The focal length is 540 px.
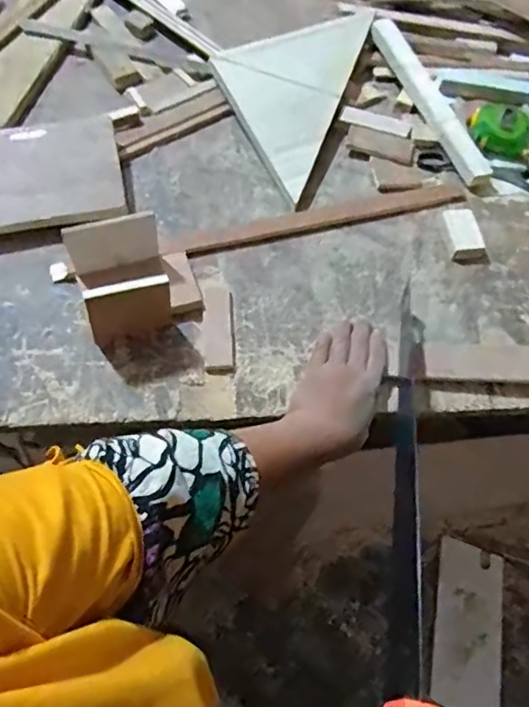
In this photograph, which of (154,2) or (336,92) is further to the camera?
(154,2)

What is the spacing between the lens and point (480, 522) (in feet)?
4.54

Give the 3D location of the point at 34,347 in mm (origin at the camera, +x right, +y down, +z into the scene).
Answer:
(-244, -5, 554)

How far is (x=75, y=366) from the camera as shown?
55.4 cm

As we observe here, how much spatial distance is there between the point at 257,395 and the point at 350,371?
0.10 meters

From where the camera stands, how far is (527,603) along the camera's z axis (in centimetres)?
126.5

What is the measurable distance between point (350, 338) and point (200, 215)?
0.24 metres

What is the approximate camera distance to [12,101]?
2.290 ft

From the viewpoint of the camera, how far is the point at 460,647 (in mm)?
1233

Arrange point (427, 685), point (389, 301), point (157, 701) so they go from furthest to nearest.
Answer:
point (427, 685)
point (389, 301)
point (157, 701)

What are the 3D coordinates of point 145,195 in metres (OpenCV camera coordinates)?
(-0.146, -0.189, 0.656)

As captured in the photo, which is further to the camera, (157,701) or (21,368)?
(21,368)

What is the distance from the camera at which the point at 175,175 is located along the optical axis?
2.234ft

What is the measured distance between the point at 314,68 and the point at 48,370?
512 millimetres

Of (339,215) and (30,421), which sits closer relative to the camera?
(30,421)

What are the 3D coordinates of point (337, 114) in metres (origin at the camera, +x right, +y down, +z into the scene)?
(0.092, -0.312, 0.743)

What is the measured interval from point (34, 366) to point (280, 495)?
0.86 m

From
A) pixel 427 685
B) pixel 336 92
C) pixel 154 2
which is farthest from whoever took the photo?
pixel 427 685

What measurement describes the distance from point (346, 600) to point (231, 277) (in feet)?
3.04

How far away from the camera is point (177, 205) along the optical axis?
0.66 m

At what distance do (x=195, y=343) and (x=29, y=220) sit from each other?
0.24 metres

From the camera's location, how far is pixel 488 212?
708mm

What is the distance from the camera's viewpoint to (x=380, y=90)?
31.59 inches
